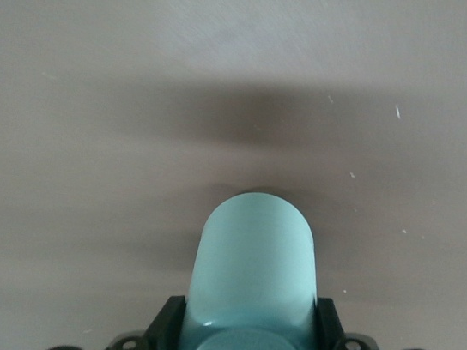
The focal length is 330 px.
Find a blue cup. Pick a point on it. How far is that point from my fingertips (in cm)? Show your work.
Where the fingertips would meet: pixel (253, 314), depth ≈ 16.4 cm
Blue cup: pixel (247, 341), depth ≈ 12.7 cm
Ahead = object depth − fingertip depth = 12.7 − 16.4 = -3.7 cm
Right of the fingertips ≈ 0.0 cm
Down from the fingertips ≈ -0.3 cm
Straight-line distance = √(ahead² + right² + down²) = √((-3.7)² + 0.0² + (-0.3)²) = 3.7 cm
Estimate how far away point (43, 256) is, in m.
0.23
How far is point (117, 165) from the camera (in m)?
0.20
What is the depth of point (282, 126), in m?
0.20
